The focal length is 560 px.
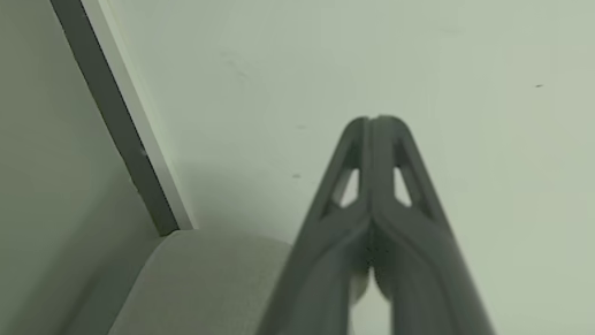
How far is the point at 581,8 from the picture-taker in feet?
1.681

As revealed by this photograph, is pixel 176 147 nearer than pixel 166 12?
No

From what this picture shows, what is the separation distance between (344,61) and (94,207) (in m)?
0.383

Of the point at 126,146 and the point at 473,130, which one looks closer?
the point at 473,130

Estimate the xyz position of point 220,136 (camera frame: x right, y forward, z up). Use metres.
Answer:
(-0.099, 0.753, 0.043)

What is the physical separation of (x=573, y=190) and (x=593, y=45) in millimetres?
191

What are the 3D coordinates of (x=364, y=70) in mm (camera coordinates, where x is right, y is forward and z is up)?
(81, 656, 117)

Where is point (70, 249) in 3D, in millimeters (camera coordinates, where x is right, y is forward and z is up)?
(-283, 751, -101)

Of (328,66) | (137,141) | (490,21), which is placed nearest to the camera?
(490,21)

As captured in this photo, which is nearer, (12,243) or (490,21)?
(490,21)

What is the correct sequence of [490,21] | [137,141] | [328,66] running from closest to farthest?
1. [490,21]
2. [328,66]
3. [137,141]

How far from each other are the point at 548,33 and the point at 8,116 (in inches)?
23.23

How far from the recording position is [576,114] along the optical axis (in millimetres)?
578

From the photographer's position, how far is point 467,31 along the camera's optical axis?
0.574m

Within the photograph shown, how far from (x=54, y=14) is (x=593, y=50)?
625mm

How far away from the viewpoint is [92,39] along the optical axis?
0.688 meters

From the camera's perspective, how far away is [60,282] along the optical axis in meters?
0.743

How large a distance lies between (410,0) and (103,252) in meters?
0.521

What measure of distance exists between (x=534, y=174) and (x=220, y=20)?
0.413 m

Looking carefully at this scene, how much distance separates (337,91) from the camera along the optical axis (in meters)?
0.681

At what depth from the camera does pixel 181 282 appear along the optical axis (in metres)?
0.727

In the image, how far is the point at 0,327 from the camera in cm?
68.0

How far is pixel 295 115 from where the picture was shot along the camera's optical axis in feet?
2.348
